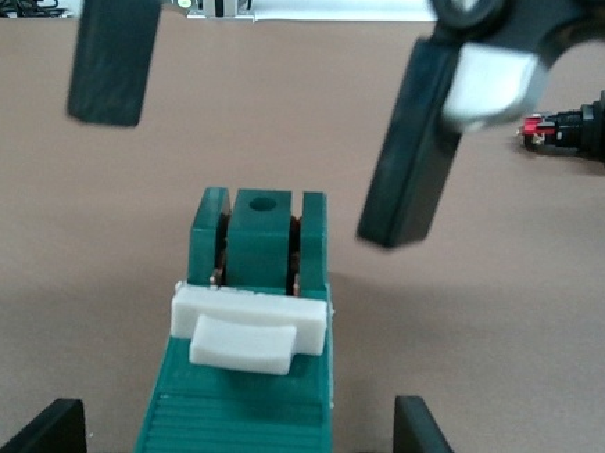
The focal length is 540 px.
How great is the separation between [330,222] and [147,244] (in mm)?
86

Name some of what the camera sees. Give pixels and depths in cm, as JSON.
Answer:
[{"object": "switch", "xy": [239, 421], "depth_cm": 12.0}, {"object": "white lever", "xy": [244, 331], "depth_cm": 12.6}]

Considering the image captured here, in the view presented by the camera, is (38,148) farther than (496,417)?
Yes

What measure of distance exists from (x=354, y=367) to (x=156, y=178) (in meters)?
0.17

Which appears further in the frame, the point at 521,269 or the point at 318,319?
the point at 521,269

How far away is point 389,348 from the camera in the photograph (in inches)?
7.47

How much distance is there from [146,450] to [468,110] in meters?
0.10

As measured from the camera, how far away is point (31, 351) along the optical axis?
18.0cm

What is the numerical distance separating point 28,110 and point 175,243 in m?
0.22

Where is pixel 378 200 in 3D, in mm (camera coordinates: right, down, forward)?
(18, -6, 130)

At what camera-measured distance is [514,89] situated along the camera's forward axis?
113 mm

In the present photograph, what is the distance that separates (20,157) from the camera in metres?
0.31

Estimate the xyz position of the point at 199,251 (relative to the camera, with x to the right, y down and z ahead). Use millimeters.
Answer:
(-31, 7, 159)

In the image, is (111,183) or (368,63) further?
(368,63)

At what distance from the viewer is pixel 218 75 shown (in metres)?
0.46

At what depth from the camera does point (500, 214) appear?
273 mm

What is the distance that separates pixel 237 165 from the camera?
30.9 centimetres

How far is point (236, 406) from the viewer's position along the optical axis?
0.12 meters
